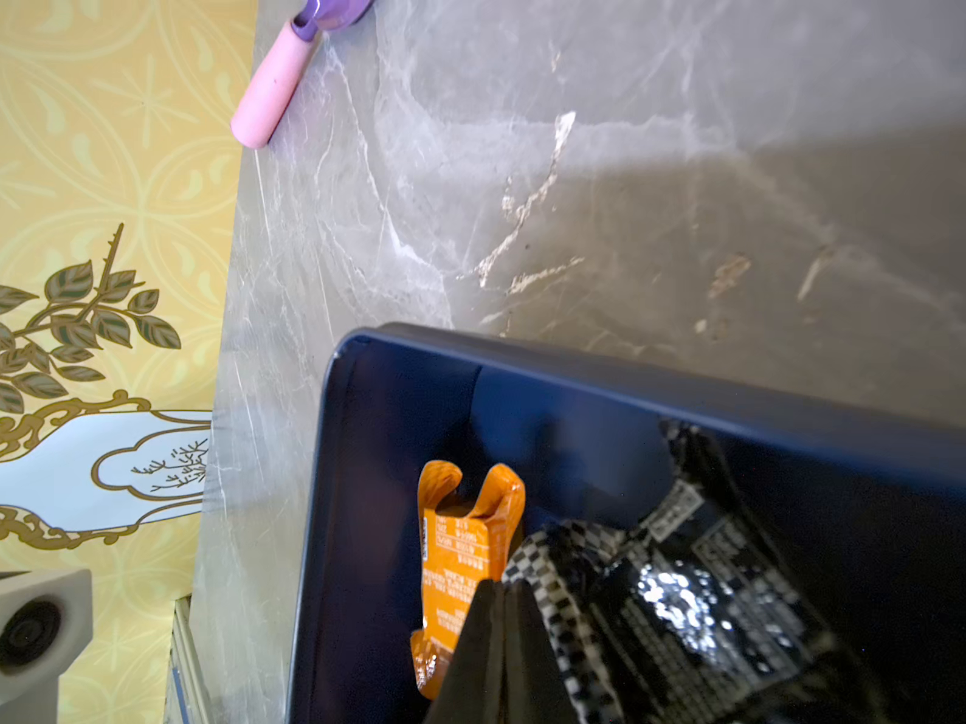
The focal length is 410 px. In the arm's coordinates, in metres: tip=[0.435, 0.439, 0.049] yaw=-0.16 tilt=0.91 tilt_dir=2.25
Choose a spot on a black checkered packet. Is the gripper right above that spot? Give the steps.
Black checkered packet: pixel (561, 558)
Where the gripper would land: (584, 558)
Gap right in the picture ≈ 0.011 m, after correcting for the viewing angle (in raw pixels, the point is left of the landing spot)
Gap up in the picture ≈ 0.009 m
Picture right, in the arm's axes = (cos(yaw), sin(yaw)) = (cos(-0.16), sin(-0.16)) = (0.987, -0.159)
Picture up, in the arm's axes = (-sin(yaw), cos(yaw)) = (0.159, 0.987)
Move = gap right * picture right + gap up * picture up = 0.011 * (0.987, -0.159) + 0.009 * (0.159, 0.987) = (0.012, 0.007) m
New position = tip + move = (0.435, 0.439) + (0.012, 0.007) = (0.447, 0.446) m
Length of the move = sqrt(0.012^2 + 0.007^2) = 0.014 m
Lined up (within 0.02 m)? 0.014 < 0.02, so yes
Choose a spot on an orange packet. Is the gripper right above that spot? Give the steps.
Orange packet: pixel (467, 538)
Where the gripper would land: (584, 558)
Gap right in the picture ≈ -0.018 m
Gap up in the picture ≈ 0.008 m
Picture right, in the arm's axes = (cos(yaw), sin(yaw)) = (cos(-0.16), sin(-0.16)) = (0.987, -0.159)
Picture up, in the arm's axes = (-sin(yaw), cos(yaw)) = (0.159, 0.987)
Move = gap right * picture right + gap up * picture up = -0.018 * (0.987, -0.159) + 0.008 * (0.159, 0.987) = (-0.016, 0.011) m
New position = tip + move = (0.435, 0.439) + (-0.016, 0.011) = (0.419, 0.450) m
Length of the move = sqrt((-0.016)^2 + 0.011^2) = 0.019 m
Lined up (within 0.02 m)? 0.019 < 0.02, so yes
